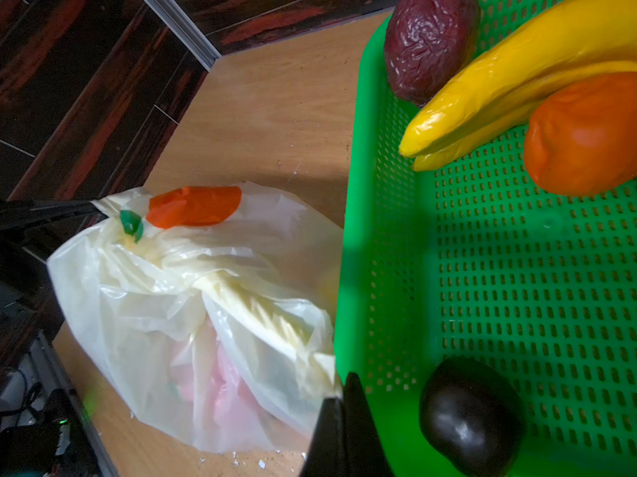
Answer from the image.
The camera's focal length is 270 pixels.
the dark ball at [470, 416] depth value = 0.148 metres
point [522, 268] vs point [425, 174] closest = point [522, 268]
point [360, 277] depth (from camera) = 0.167 metres
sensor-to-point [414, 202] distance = 0.238 metres
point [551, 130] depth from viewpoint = 0.160 metres
